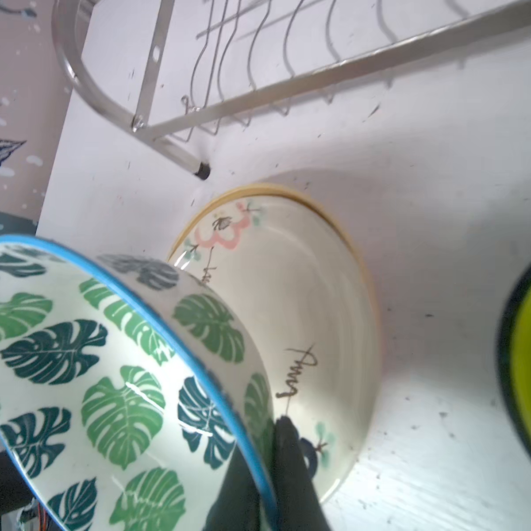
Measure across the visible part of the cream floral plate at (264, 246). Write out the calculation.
Real size: about 17.5 cm
Edges: (223, 195), (369, 424)
Size in pixels = sqrt((369 - 223)^2 + (424 - 195)^2) = 272 px
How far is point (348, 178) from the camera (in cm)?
22.4
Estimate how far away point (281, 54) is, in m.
0.287
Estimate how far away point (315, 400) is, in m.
0.172
